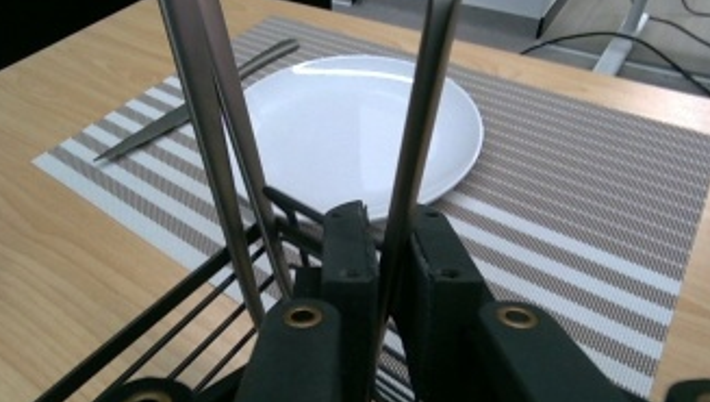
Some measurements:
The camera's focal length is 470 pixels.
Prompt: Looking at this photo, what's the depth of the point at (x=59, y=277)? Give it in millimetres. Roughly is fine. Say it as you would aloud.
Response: Two hundred ninety-three millimetres

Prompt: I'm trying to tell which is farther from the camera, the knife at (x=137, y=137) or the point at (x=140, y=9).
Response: The point at (x=140, y=9)

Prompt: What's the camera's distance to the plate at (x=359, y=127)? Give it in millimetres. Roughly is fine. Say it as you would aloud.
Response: Three hundred eighty-one millimetres

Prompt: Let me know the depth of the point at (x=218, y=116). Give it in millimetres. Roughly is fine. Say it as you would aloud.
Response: One hundred thirty-six millimetres

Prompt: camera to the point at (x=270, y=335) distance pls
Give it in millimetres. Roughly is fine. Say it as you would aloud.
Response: Sixty-five millimetres

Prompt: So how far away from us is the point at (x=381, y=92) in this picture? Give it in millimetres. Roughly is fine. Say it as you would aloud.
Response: Four hundred ten millimetres

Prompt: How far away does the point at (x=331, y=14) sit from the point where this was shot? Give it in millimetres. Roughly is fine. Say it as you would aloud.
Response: Five hundred forty-one millimetres

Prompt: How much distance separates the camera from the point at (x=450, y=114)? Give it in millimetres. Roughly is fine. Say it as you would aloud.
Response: Three hundred seventy-four millimetres

